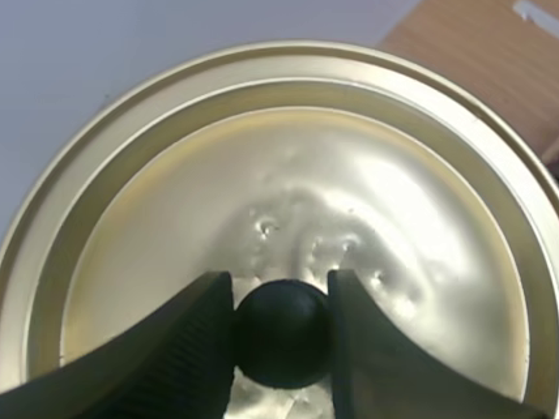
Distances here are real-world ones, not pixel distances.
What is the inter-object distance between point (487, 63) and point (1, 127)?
374 mm

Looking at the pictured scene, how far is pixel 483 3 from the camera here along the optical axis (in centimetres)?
34.6

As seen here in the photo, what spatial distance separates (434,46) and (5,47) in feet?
1.18

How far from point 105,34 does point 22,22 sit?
90mm

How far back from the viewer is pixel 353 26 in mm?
354

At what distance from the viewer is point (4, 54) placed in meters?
0.45

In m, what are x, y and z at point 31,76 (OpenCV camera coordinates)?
(-0.200, -0.109, 0.433)

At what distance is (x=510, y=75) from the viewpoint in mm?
327

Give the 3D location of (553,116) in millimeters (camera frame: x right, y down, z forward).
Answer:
(178, -60, 310)

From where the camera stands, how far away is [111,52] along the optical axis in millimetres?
414

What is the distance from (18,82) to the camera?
0.43 m

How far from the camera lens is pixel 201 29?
1.285 feet

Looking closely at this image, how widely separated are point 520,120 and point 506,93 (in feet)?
0.07

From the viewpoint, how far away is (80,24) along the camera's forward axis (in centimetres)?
43.6

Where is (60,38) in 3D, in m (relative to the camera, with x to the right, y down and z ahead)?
(-0.180, -0.143, 0.437)

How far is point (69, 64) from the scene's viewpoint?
42.4 cm
